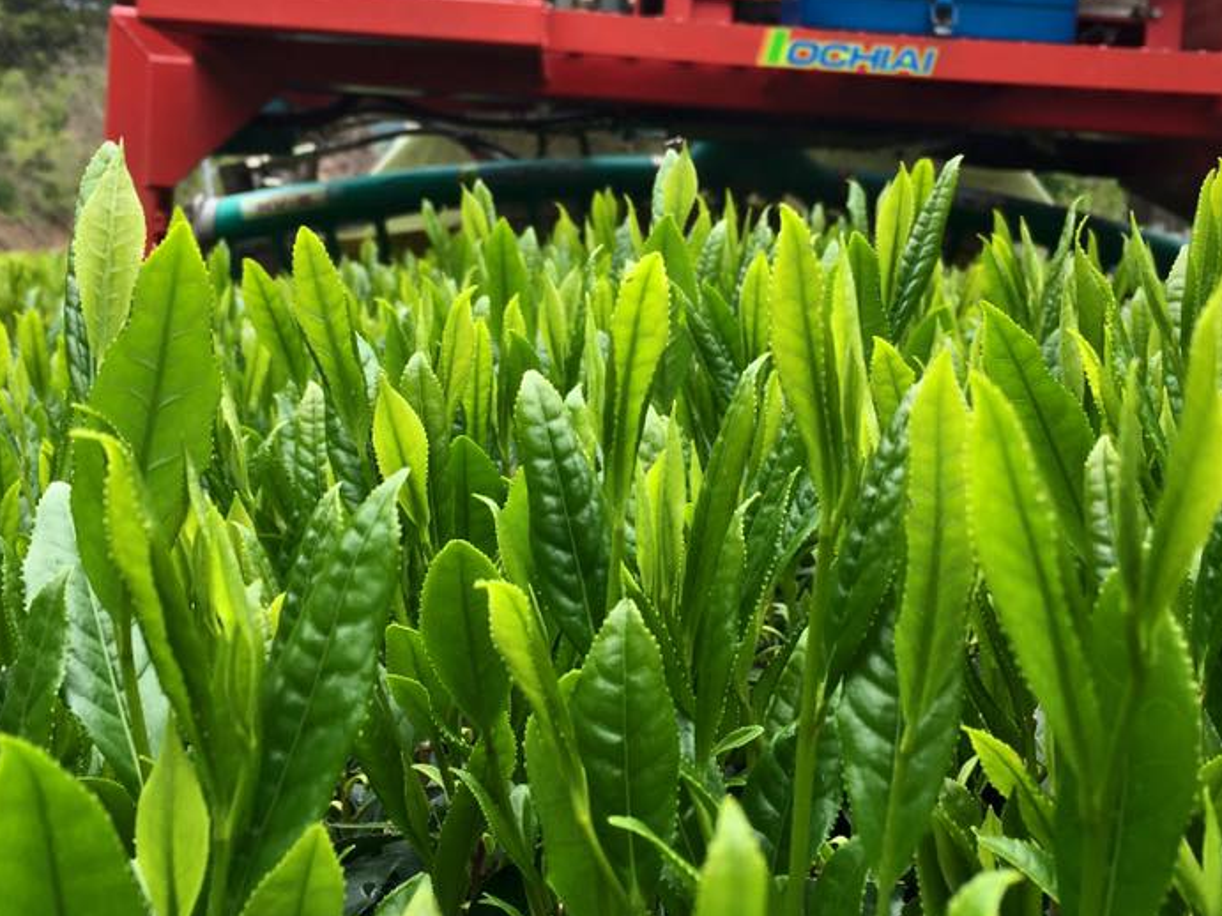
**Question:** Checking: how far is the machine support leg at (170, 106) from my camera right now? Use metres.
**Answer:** 2.95

